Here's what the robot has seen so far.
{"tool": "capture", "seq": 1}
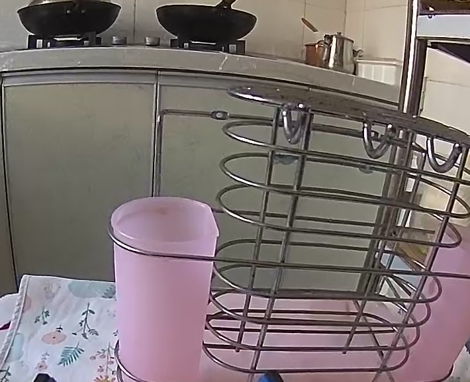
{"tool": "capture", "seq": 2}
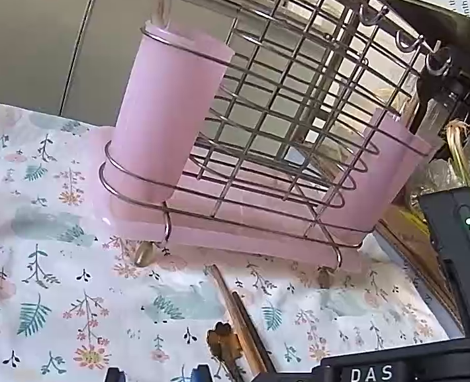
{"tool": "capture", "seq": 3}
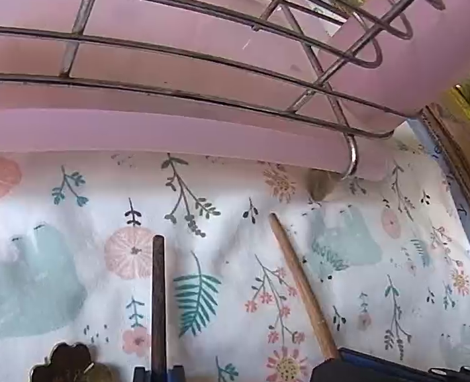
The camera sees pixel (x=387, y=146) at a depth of 23 cm.
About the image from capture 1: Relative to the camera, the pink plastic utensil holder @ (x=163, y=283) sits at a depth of 21 cm.
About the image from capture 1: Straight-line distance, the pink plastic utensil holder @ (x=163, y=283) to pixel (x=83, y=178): 89 cm.
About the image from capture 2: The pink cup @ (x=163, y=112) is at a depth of 27 cm.
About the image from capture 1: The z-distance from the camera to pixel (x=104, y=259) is 110 cm.
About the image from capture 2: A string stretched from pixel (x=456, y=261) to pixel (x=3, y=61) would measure 107 cm.
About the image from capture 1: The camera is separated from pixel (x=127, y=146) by 103 cm.
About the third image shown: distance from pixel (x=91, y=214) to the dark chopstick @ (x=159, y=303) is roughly 4 cm
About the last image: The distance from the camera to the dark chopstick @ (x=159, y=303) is 13 cm.
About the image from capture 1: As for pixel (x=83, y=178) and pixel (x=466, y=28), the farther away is pixel (x=83, y=178).
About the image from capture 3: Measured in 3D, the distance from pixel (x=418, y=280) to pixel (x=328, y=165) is 10 cm.
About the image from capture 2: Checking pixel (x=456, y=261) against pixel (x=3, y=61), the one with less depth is pixel (x=456, y=261).
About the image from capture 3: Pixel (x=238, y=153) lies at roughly 17 cm from the camera.
